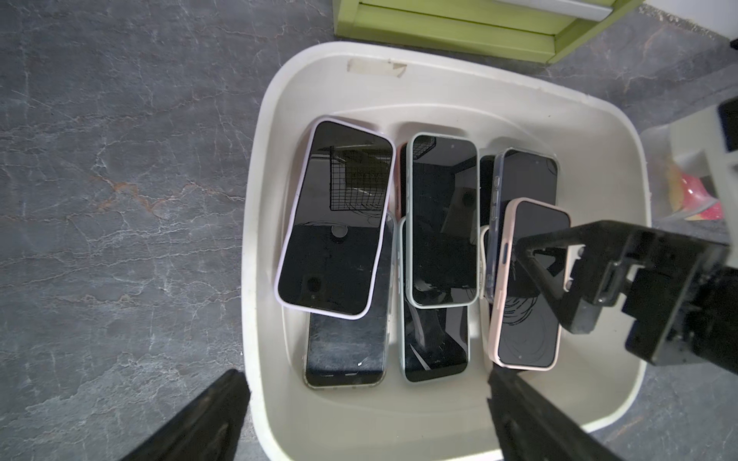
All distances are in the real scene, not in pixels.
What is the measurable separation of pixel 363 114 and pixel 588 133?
0.739 ft

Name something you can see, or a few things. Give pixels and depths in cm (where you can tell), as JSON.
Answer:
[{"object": "pink-cased phone", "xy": [527, 287]}, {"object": "lilac-cased phone", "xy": [335, 219], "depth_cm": 21.1}]

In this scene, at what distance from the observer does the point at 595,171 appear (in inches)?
10.74

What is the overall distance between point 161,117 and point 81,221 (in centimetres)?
9.5

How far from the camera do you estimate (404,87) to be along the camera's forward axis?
0.205 meters

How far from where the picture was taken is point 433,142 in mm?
236

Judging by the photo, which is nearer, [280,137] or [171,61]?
[280,137]

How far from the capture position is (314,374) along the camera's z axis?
8.55 inches

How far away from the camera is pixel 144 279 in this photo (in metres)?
0.205

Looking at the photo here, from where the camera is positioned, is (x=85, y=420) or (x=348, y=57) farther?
(x=85, y=420)

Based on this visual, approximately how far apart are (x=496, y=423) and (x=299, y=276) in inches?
5.75

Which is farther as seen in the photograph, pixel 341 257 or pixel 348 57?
pixel 341 257

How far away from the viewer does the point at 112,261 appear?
0.655 ft

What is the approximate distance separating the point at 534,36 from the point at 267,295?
0.377 metres

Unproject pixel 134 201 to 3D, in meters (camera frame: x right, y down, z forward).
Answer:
(-0.184, -0.024, 0.204)

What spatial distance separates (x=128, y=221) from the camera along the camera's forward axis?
203 mm

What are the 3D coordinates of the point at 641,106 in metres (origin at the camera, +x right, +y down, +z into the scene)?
(0.387, -0.167, 0.362)

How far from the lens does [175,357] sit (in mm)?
210
